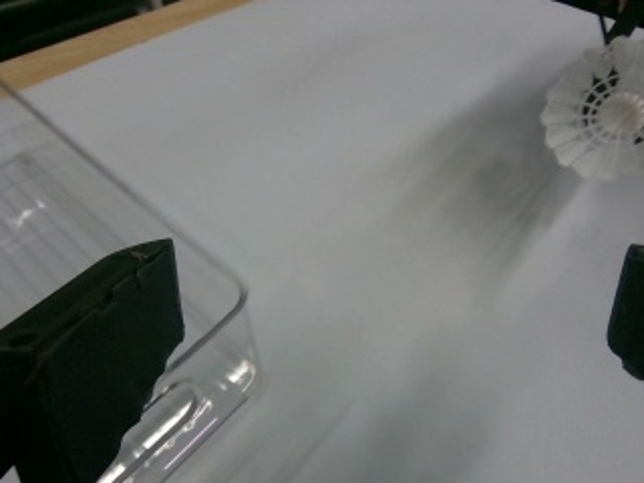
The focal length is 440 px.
depth reading for the shuttlecock seen at (622, 111)	206 millimeters
distance camera to the surface at (355, 272)	260 millimeters
depth to the surface at (325, 75)	398 millimeters
the surface at (218, 399) depth	212 millimeters
depth of the surface at (568, 373)	220 millimeters
measured depth of the surface at (107, 335)	68 millimeters
distance from camera to the surface at (135, 361)	76 millimeters
